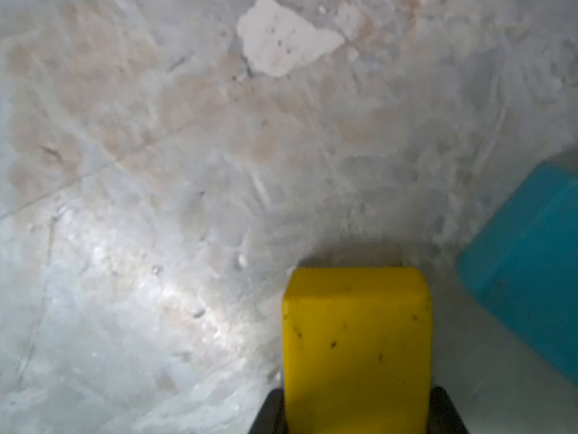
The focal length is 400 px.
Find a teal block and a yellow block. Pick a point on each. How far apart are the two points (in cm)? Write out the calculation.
Teal block: pixel (576, 283), depth ~ 7.7 cm
Yellow block: pixel (358, 313), depth ~ 7.5 cm
Difference in the image plane ~ 4.2 cm
Depth difference = 7.7 - 7.5 = 0.2 cm
Total distance = sqrt(difference in the image plane**2 + depth difference**2) = sqrt(4.2**2 + 0.2**2) = 4.2 cm
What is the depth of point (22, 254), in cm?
8.7
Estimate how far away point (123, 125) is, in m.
0.082
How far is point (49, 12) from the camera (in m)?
0.077
